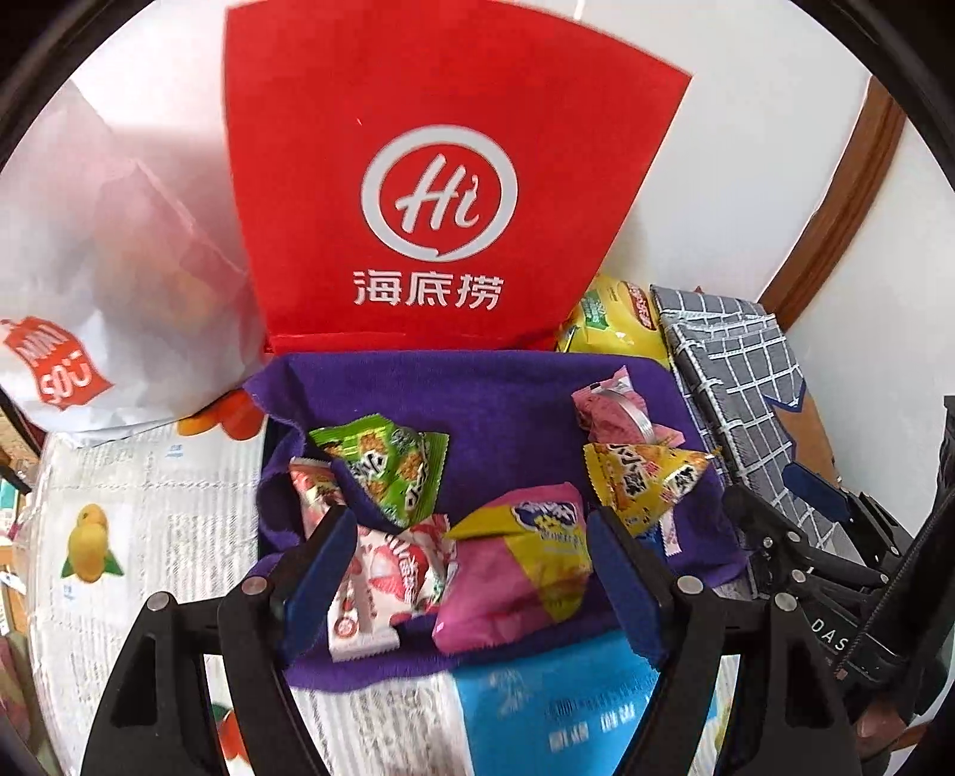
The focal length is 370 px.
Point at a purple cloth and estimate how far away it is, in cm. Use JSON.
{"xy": [505, 407], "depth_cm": 28.6}
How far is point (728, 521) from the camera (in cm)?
23.0
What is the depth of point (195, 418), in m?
0.232
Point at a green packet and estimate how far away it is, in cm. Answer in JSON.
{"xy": [396, 462], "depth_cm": 19.9}
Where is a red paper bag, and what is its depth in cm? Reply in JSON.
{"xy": [439, 168], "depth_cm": 15.6}
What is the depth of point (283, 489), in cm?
19.0
